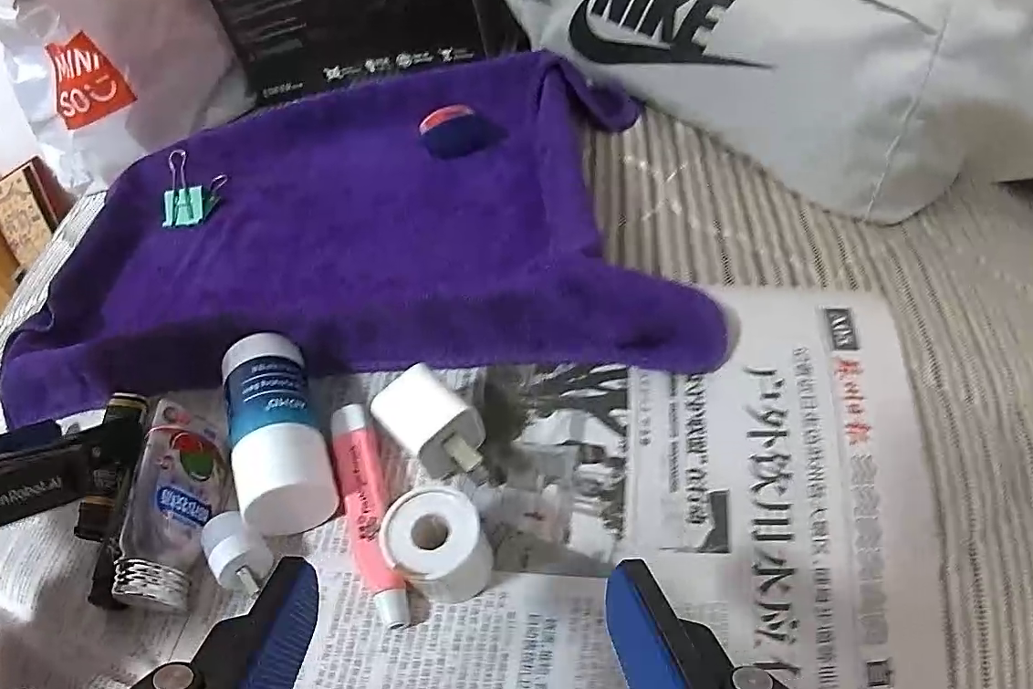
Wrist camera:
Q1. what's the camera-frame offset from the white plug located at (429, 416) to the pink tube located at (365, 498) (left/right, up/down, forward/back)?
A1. Left 0.023 m / down 0.029 m / forward 0.006 m

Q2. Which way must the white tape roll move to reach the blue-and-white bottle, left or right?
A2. Left

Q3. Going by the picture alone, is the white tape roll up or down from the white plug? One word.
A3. Down

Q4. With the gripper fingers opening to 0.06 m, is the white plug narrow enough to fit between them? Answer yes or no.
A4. Yes

